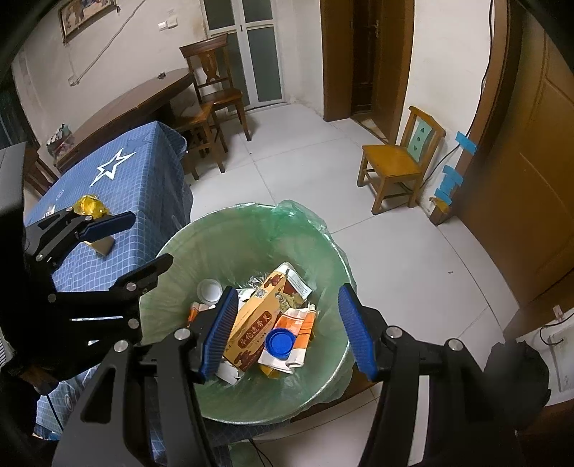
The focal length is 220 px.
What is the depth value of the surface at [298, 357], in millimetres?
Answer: 209 millimetres.
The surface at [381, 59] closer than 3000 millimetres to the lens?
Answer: Yes
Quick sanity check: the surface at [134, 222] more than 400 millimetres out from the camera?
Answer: No
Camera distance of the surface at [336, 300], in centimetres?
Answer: Its depth is about 22.9 centimetres.
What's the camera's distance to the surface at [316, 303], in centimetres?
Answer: 29.1 centimetres from the camera.
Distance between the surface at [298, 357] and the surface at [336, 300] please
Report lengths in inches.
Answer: Roughly 2.9 inches in a straight line.
